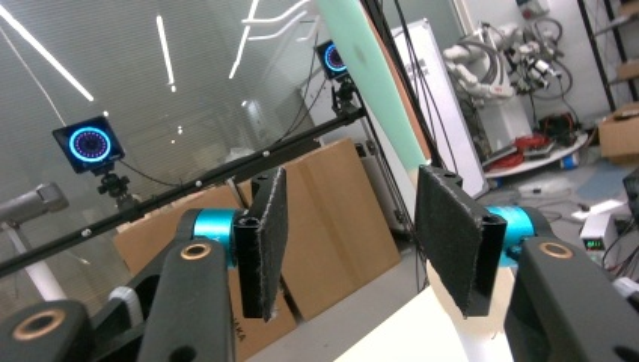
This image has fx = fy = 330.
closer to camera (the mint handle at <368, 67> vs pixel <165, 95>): the mint handle at <368, 67>
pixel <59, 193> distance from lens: 1.53 m
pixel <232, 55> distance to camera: 2.54 m
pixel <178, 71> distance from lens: 2.39 m
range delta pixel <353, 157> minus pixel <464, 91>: -0.50 m
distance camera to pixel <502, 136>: 2.80 m
